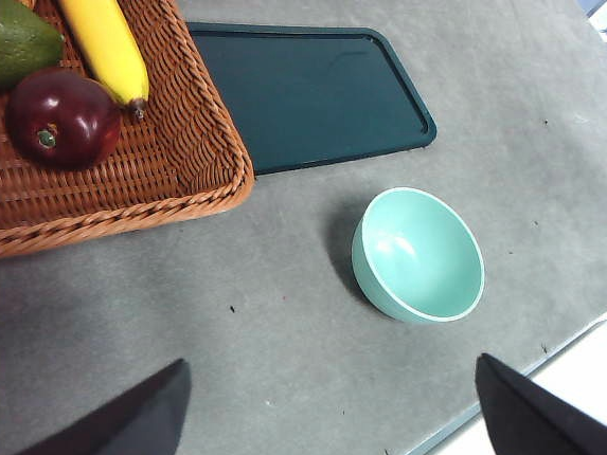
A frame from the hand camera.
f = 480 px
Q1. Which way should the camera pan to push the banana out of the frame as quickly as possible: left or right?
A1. right

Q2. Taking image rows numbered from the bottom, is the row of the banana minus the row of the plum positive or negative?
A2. positive

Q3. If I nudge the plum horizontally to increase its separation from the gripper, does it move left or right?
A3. left

